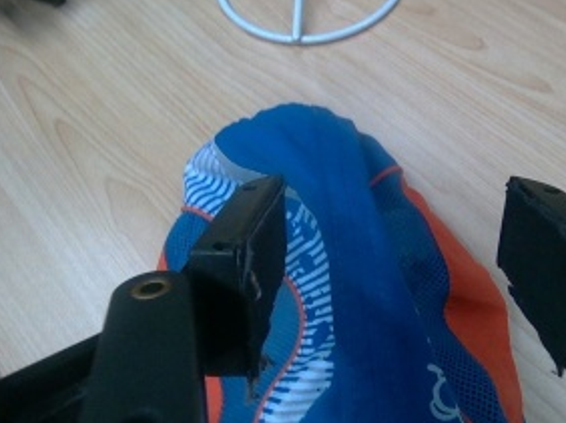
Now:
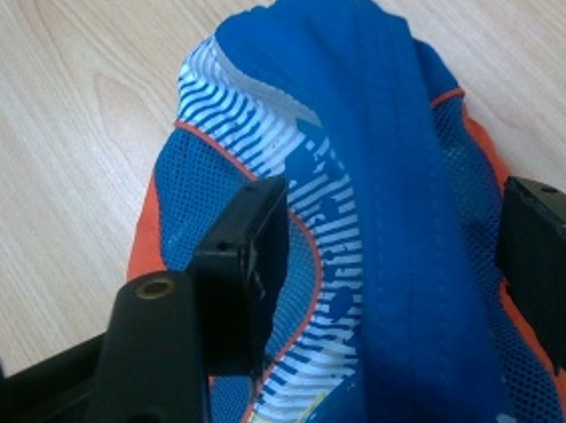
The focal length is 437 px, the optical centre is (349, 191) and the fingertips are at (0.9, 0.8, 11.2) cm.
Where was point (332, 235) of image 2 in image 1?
[310, 283]
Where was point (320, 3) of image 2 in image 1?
[289, 113]
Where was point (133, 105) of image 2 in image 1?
[139, 201]
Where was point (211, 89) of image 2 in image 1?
[210, 180]
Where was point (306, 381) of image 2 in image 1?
[297, 397]
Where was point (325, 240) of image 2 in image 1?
[305, 288]
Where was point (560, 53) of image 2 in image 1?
[475, 135]
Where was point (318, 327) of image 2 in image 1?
[304, 357]
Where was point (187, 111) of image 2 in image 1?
[192, 198]
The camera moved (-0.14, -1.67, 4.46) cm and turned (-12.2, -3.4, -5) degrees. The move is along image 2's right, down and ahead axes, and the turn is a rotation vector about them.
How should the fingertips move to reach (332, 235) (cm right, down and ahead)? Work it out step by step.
Same point in image 1: (310, 283)
Lens distortion: small
Without the rotation = (310, 283) rotated by (12.2, 3.4, 5) degrees = (333, 186)
Disparity in y = 186 - 235 = -49 px
Pixels from centre = 186 - 191 = -5 px
Depth = (focal length * move down - pixels from centre * move ahead) / disparity = (437 * (-1.67) - (-5) * 4.46) / (-49) = (-729.79 - (-22.3)) / (-49) = -707.49 / (-49) = 14.4 cm
Right of the camera = (x - centre x) * depth / focal length = (332 - 349) * 14.4 / 437 = -0.6 cm
Down from the camera = (y - centre y) * depth / focal length = (235 - 191) * 14.4 / 437 = 1.4 cm
From the fingertips = (right, down, depth) - fingertips = (-0.6, 1.4, 14.4) - (0.9, 0.8, 11.2) = (-1.5, 0.6, 3.2) cm
Is that point where the fingertips would close? no
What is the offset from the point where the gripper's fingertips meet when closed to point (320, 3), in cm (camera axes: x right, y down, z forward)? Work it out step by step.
Same point in image 1: (289, 113)
Lens distortion: small
Without the rotation = (289, 113) rotated by (12.2, 3.4, 5) degrees = (324, 8)
Disparity in y = 8 - 3 = 5 px, too small to triangulate
Depth by eye ≈ 11.9 cm
Right of the camera = (x - centre x) * depth / focal length = (320 - 349) * 11.9 / 437 = -0.8 cm
Down from the camera = (y - centre y) * depth / focal length = (3 - 191) * 11.9 / 437 = -5.1 cm
From the fingertips = (right, down, depth) - fingertips = (-0.8, -5.1, 11.9) - (0.9, 0.8, 11.2) = (-1.7, -5.9, 0.7) cm
Is that point where the fingertips would close? no
